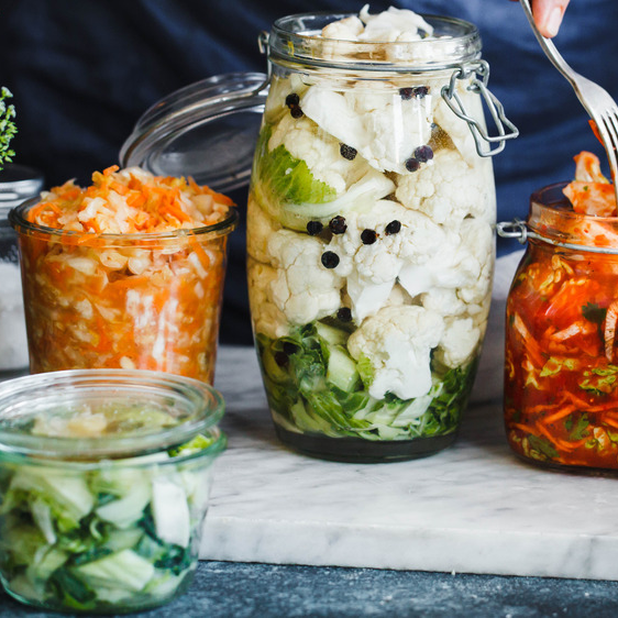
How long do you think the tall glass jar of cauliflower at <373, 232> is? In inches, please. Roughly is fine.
8
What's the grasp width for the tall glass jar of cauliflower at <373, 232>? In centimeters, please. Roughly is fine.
12
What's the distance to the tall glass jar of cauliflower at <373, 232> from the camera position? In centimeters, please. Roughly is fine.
80
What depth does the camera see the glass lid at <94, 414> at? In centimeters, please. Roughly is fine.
74
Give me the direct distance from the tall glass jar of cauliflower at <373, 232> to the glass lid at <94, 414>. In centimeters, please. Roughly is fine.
15
